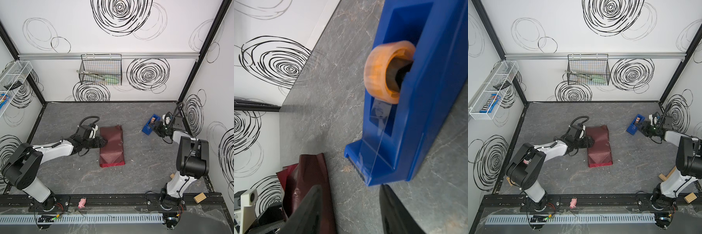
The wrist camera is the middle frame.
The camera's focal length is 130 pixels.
In gripper-forward terms, how far away is the dispenser near [430, 101] from the tips, in inches?
Answer: About 1.2 inches.
what in-plane offset gets the end effector aligned with the dispenser near [430, 101] in the wrist cam view
Measure in inches.
Answer: Right 2.3 inches, then up 2.1 inches.
